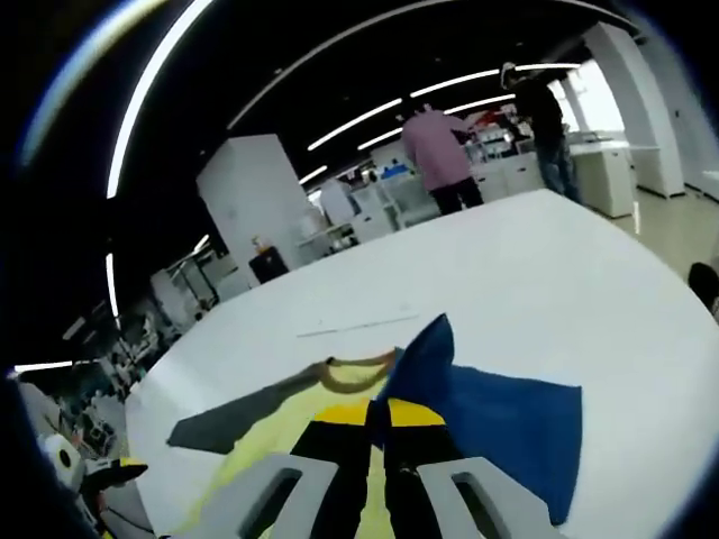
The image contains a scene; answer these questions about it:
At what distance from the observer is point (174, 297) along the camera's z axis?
401.5 cm

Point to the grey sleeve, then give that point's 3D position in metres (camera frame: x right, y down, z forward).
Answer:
[236,417], at (-0.240, 0.224, 0.325)

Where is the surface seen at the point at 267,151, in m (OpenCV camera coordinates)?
(-1.524, -2.007, 2.774)

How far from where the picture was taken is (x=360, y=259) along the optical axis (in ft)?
2.720

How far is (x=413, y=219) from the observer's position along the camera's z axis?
2187 mm

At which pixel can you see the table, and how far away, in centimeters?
(540, 270), 31.9 centimeters

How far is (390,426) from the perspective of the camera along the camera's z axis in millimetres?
84

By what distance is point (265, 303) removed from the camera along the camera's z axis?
916 millimetres

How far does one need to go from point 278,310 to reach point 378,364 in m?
0.543

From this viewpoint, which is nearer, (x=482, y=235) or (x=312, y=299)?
(x=482, y=235)

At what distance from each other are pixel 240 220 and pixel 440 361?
10.491ft

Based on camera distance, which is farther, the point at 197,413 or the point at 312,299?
the point at 312,299

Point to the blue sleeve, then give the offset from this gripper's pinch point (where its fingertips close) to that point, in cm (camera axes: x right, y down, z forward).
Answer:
(494, 422), offset (8.9, 5.5, 2.9)

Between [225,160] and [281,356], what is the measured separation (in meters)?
3.138

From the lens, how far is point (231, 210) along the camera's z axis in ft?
8.632

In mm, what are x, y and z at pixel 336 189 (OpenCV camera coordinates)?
(-385, -1047, 2306)

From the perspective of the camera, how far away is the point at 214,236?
293.4cm

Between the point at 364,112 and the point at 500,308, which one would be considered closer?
the point at 500,308

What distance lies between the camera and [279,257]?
8.929 ft

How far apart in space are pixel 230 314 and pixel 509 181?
2.310m
